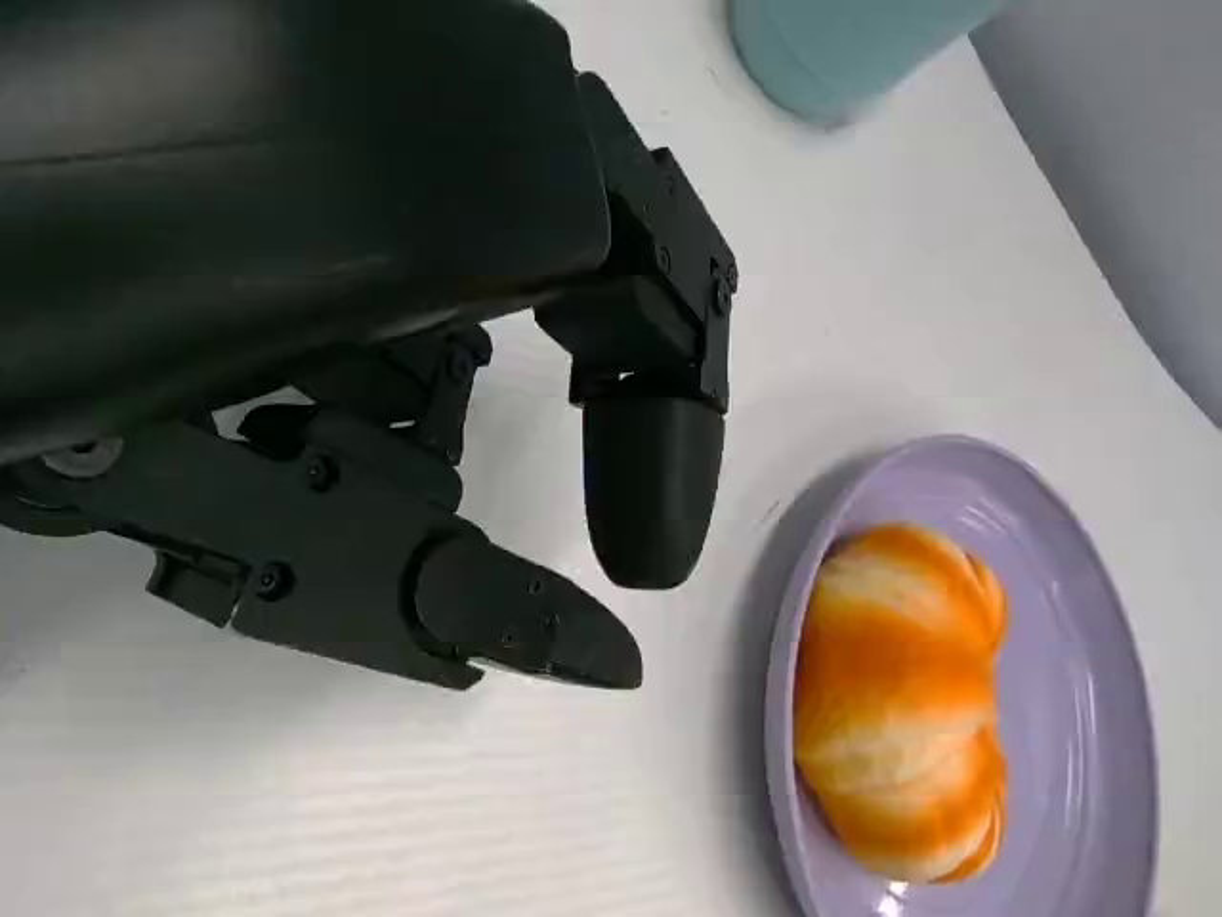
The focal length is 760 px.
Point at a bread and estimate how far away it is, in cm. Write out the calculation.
Location: (898, 749)
Endpoints: (900, 524), (900, 879)
Span in pixels = 879 - 524 = 355 px
True span ≈ 10.1 cm
Depth = focal length · true span / span in pixels = 760 · 10.1 / 355 = 21.6 cm
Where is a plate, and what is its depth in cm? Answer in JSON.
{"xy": [1075, 858], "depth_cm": 27.7}
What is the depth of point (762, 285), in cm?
26.5
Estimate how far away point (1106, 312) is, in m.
0.400
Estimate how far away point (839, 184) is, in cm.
30.0
